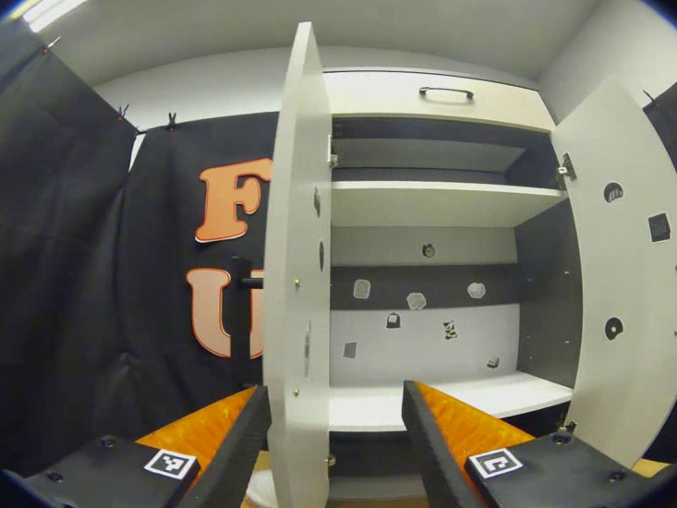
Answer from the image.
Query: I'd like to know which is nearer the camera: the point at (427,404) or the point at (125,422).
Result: point at (427,404)
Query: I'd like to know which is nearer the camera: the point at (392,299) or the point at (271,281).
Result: point at (271,281)
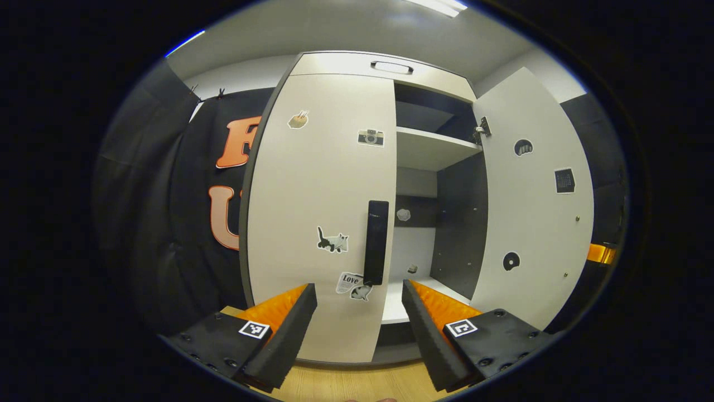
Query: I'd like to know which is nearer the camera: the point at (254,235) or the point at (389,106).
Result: point at (254,235)
